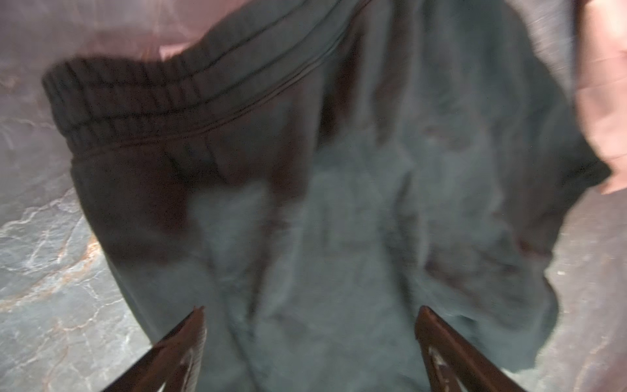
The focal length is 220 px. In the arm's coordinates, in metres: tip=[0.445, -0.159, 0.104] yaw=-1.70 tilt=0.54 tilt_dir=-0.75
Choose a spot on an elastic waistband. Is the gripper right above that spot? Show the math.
Elastic waistband: at (118, 93)
Going straight down, the gripper lands at: (279, 268)
Offset right in the image ≈ -0.095 m
Offset up in the image ≈ 0.109 m
Image right, in the arm's axes = (cos(yaw), sin(yaw)) = (cos(-1.70), sin(-1.70)) = (-0.129, -0.992)
Image up, in the arm's axes = (-sin(yaw), cos(yaw)) = (0.992, -0.129)
Move = offset right × image right + offset up × image up = -0.095 × (-0.129, -0.992) + 0.109 × (0.992, -0.129) = (0.120, 0.080) m
New position = tip + move = (0.445, -0.159) + (0.120, 0.080) = (0.565, -0.079) m
Length of the move = √(0.120² + 0.080²) = 0.144 m
Lined up (within 0.02 m)? 0.144 ≥ 0.02, so no
